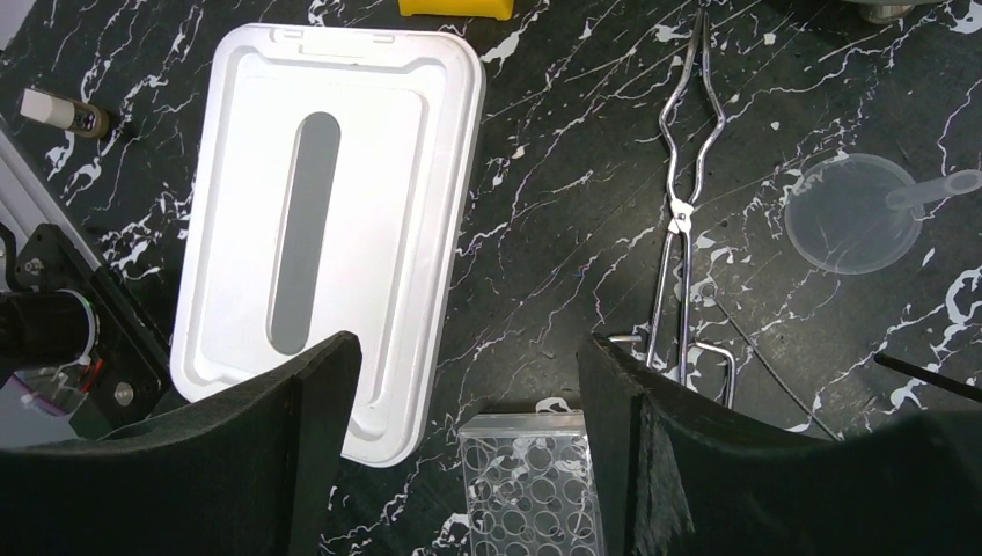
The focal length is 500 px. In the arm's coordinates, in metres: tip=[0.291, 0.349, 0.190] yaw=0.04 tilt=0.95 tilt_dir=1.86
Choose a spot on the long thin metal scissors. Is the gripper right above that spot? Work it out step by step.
Long thin metal scissors: pixel (683, 232)
Where the gripper would land: (564, 321)
Offset right in the picture ≈ 0.070 m
Offset up in the picture ≈ 0.050 m
Picture right, in the arm's axes = (cos(yaw), sin(yaw)) = (cos(0.04), sin(0.04)) = (0.999, 0.040)
Picture up, in the arm's axes = (-sin(yaw), cos(yaw)) = (-0.040, 0.999)
Move = offset right · picture right + offset up · picture up = 0.070 · (0.999, 0.040) + 0.050 · (-0.040, 0.999) = (0.068, 0.053) m
New position = tip + move = (0.291, 0.349) + (0.068, 0.053) = (0.359, 0.402) m
Distance to move = √(0.068² + 0.053²) = 0.086 m
Lined up (within 0.02 m)? 0.086 ≥ 0.02, so no
